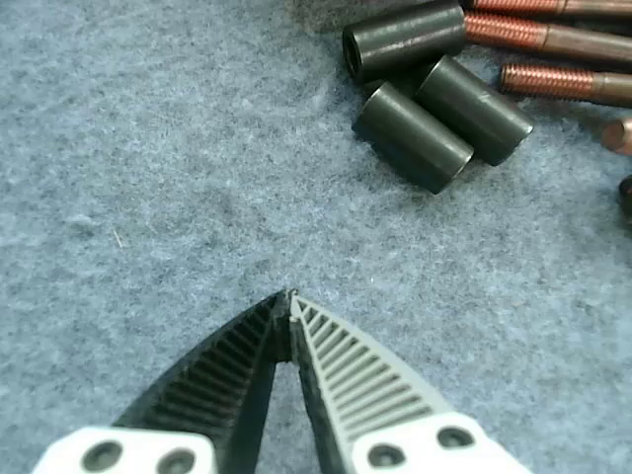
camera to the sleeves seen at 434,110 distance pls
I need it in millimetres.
approx. 134 mm

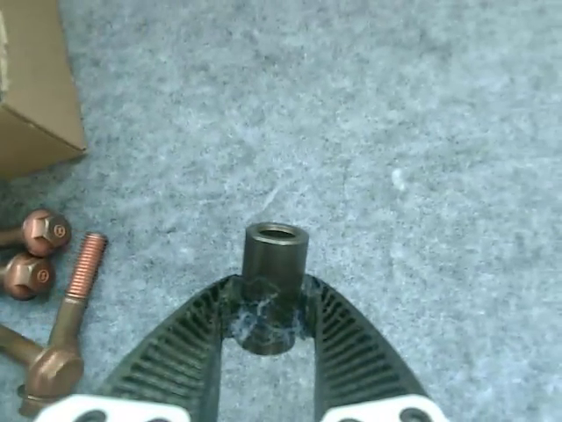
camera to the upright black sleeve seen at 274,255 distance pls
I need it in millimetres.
approx. 106 mm

